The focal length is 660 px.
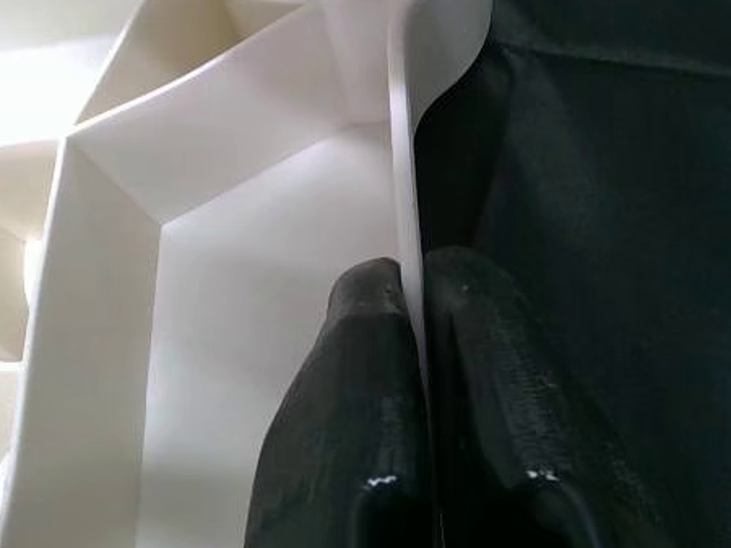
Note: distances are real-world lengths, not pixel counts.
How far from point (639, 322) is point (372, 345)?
6.7cm

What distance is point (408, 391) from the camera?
63mm

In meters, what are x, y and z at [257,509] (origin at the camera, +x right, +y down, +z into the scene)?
(-0.010, 0.021, 0.061)

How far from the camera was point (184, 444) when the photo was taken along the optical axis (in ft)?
0.411

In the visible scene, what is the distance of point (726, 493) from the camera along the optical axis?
0.101 meters

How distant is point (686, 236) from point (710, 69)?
0.039 metres

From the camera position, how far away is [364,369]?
0.064 m

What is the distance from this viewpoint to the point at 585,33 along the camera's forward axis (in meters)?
0.141

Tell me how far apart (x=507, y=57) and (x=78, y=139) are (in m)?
0.091

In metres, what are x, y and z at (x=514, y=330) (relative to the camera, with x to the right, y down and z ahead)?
(0.015, 0.006, 0.069)

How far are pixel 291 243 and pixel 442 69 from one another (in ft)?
0.153

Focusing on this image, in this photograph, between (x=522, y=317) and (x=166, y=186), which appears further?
(x=166, y=186)

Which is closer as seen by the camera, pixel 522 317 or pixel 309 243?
pixel 522 317

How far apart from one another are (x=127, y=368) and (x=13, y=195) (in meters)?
0.047

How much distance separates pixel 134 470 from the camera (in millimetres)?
124

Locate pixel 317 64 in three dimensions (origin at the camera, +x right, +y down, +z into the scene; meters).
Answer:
(-0.009, -0.040, 0.126)

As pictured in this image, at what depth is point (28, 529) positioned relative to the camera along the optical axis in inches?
3.78

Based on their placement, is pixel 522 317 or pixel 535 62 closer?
pixel 522 317

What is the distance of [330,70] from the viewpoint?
12.9 cm

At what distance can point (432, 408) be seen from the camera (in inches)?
2.92

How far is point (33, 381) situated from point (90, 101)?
0.179ft
